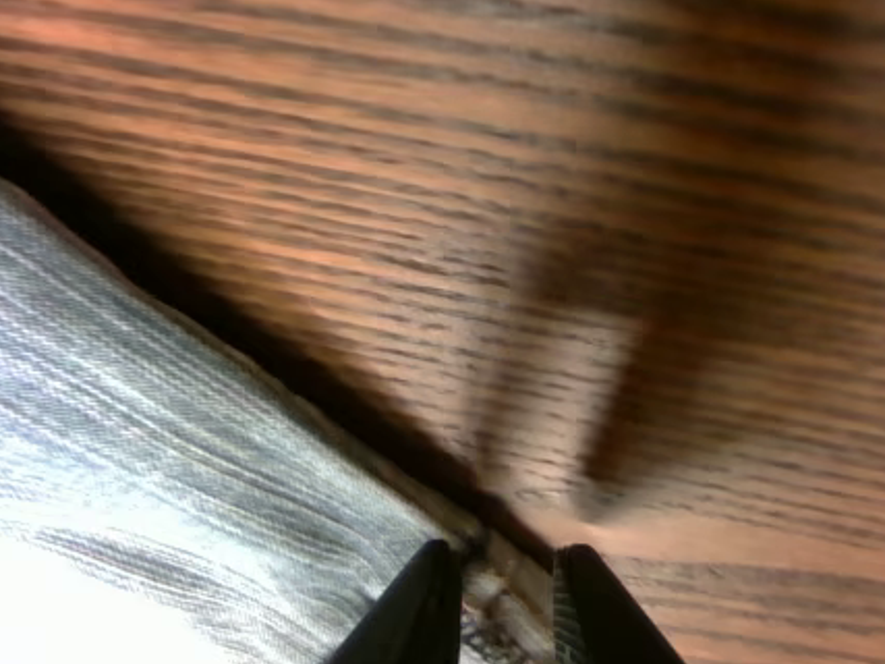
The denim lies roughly 5.9 cm from the fingertips.
